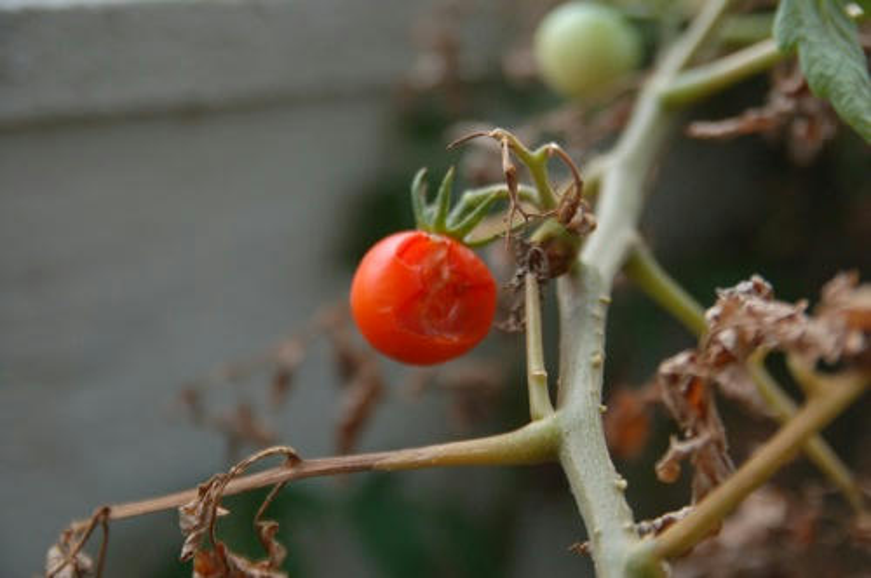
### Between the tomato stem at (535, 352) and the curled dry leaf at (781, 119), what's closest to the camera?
The tomato stem.

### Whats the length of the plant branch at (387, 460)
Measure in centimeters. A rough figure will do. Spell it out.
Seven centimetres.

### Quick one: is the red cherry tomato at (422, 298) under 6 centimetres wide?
Yes.

